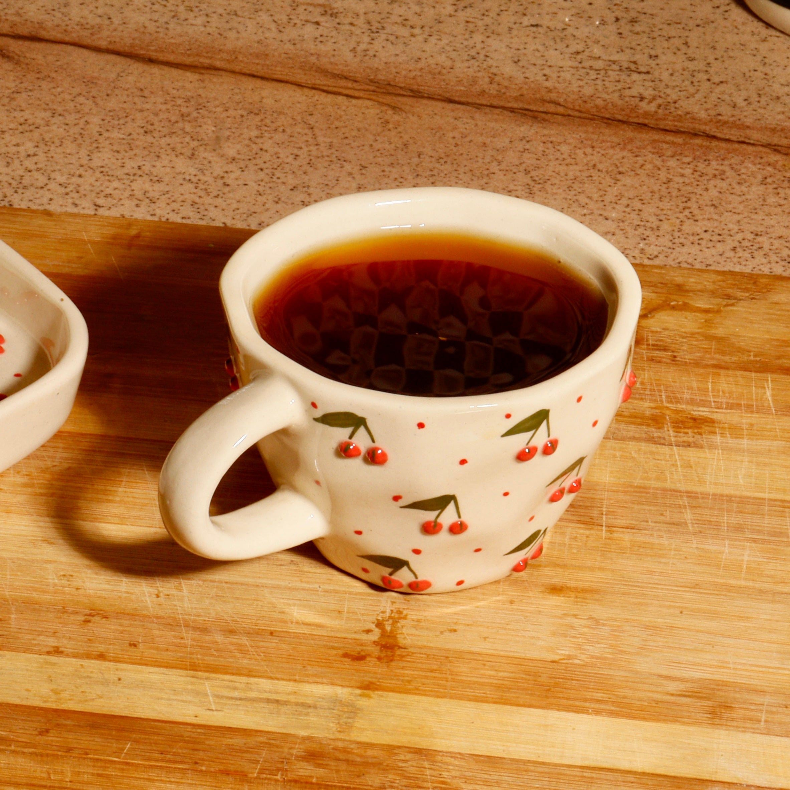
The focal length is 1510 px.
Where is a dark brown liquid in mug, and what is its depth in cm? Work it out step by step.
Location: (431, 314)
Opposite edges: (253, 310), (607, 319)
Size in the image = sqrt((607 - 253)^2 + (319 - 310)^2) = 354 px
True size: about 8.4 cm
Depth = focal length * true size / size in the image = 1510 * 8.4 / 354 = 35.8 cm
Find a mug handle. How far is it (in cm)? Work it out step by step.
Location: (212, 465)
Opposite edges: (223, 558), (253, 378)
Size in the image = sqrt((253 - 223)^2 + (558 - 378)^2) = 182 px
True size: about 3.9 cm
Depth = focal length * true size / size in the image = 1510 * 3.9 / 182 = 32.4 cm
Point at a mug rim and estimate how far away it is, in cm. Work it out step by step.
Location: (409, 196)
Opposite edges: (219, 278), (640, 297)
Size in the image = sqrt((640 - 219)^2 + (297 - 278)^2) = 421 px
True size: about 9.8 cm
Depth = focal length * true size / size in the image = 1510 * 9.8 / 421 = 35.1 cm
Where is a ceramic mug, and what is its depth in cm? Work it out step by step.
Location: (400, 429)
Opposite edges: (167, 524), (637, 311)
Size in the image = sqrt((637 - 167)^2 + (524 - 311)^2) = 516 px
True size: about 11.5 cm
Depth = focal length * true size / size in the image = 1510 * 11.5 / 516 = 33.7 cm
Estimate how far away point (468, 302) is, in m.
0.37
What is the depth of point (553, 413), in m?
0.33
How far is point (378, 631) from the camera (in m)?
0.36
